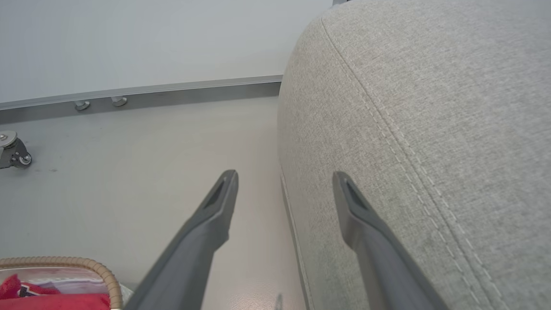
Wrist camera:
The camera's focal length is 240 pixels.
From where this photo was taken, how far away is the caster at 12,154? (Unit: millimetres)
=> 484 mm
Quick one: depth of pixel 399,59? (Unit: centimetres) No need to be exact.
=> 17 cm
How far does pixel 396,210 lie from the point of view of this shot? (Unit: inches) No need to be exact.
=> 5 in
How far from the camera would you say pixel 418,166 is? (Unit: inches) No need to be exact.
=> 5 in
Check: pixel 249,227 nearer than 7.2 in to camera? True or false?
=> False
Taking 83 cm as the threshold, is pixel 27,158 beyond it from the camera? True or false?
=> False
